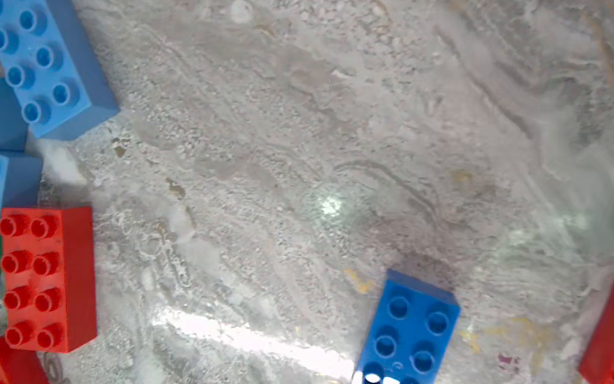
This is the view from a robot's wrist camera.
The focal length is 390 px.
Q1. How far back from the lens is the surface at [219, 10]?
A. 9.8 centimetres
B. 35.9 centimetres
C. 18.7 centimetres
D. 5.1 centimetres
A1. C. 18.7 centimetres

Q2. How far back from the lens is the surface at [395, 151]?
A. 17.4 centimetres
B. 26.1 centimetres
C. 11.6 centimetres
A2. A. 17.4 centimetres

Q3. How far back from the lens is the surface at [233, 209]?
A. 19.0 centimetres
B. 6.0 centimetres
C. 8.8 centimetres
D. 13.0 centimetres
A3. A. 19.0 centimetres

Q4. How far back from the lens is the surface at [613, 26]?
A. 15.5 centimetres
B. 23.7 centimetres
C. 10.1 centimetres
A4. A. 15.5 centimetres

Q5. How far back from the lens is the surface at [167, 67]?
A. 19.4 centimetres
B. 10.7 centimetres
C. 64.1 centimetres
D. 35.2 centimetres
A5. A. 19.4 centimetres

